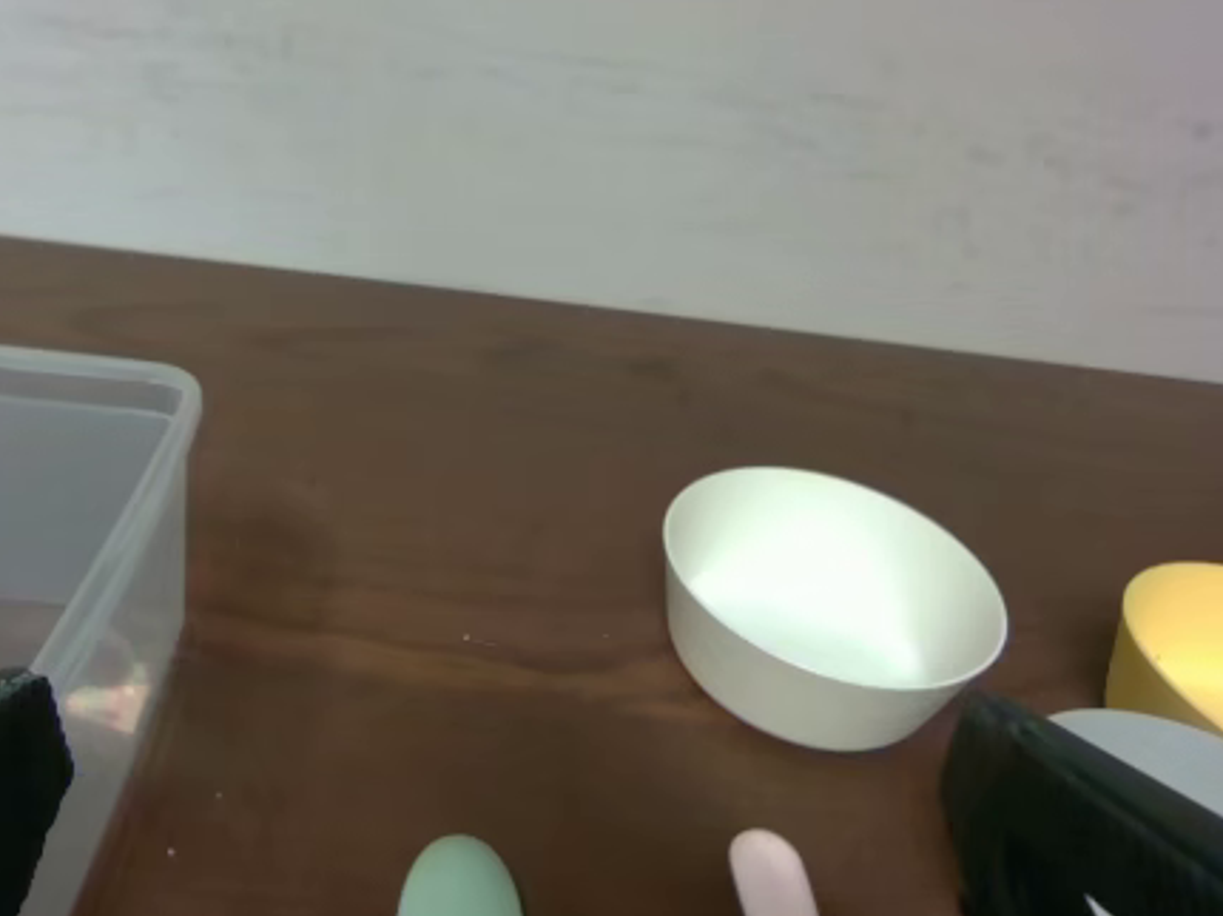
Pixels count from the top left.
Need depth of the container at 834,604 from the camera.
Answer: 14.6 inches from the camera.
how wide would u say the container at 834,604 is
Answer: Looks like 4.5 inches.
